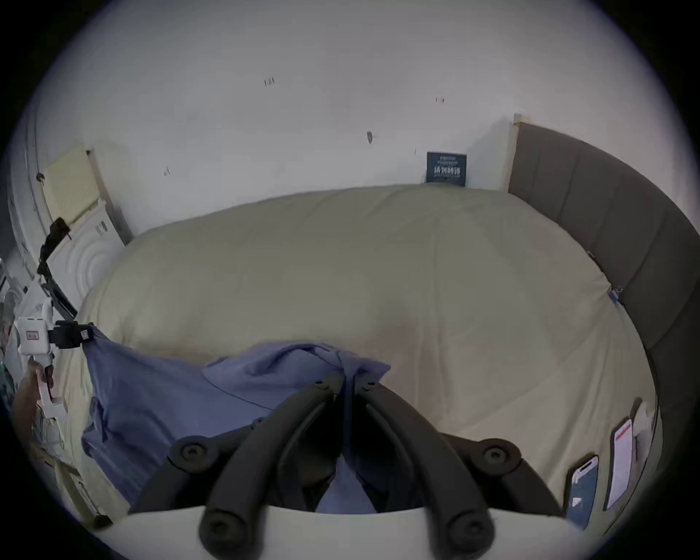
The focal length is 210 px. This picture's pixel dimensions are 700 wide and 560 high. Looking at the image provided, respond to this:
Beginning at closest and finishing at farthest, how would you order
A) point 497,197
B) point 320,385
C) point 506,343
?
point 320,385 → point 506,343 → point 497,197

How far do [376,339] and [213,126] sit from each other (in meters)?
0.966

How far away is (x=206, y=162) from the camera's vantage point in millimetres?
662

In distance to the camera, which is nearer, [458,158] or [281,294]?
[281,294]

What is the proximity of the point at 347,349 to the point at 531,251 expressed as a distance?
0.447 metres

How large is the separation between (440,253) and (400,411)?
36.5 centimetres

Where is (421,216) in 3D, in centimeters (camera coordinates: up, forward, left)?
(16.6, 49.6, -18.4)

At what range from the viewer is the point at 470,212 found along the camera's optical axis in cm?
49.1

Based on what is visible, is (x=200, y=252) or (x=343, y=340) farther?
(x=200, y=252)

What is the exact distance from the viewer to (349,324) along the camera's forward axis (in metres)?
0.290

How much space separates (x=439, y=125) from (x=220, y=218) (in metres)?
0.916

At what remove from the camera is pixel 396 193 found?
62.8 centimetres

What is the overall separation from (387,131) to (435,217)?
41.9 cm

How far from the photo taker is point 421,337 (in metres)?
0.260

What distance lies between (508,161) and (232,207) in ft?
3.920

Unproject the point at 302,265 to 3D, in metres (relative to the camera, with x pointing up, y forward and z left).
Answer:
(0.030, 0.399, 0.095)

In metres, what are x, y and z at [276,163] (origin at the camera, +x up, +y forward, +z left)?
(0.464, 0.703, 0.293)

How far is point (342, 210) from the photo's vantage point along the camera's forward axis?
0.566 metres

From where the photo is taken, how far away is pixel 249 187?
0.762 m

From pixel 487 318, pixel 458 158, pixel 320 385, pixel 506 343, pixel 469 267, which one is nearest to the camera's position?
pixel 320 385

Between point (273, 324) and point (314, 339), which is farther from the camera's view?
point (273, 324)

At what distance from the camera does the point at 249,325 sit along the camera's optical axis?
304mm

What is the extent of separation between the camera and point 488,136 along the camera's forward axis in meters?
0.584
